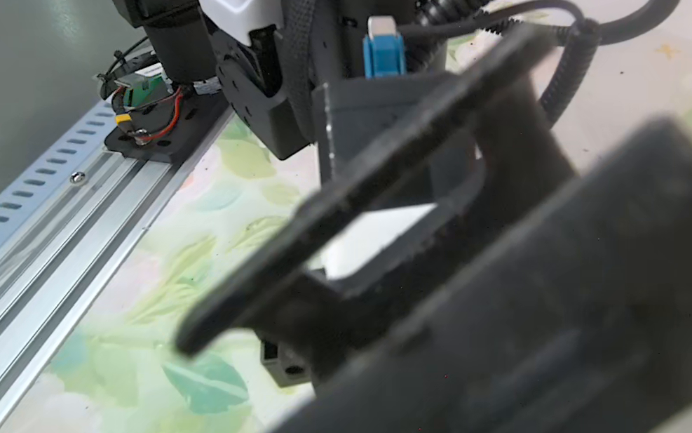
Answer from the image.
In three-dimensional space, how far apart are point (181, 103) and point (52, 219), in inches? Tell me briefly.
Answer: Point (52, 219) lies at a distance from point (181, 103) of about 4.8 in.
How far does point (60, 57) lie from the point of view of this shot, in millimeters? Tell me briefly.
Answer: From the lens, point (60, 57) is about 527 mm away.
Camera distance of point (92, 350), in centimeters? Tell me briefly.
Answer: Point (92, 350) lies at roughly 30.4 cm from the camera.
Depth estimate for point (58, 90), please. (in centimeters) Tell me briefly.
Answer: Point (58, 90) lies at roughly 48.8 cm from the camera.
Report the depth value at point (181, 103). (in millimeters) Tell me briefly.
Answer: Point (181, 103) appears at a camera distance of 426 mm.
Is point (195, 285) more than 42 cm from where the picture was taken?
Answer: No.
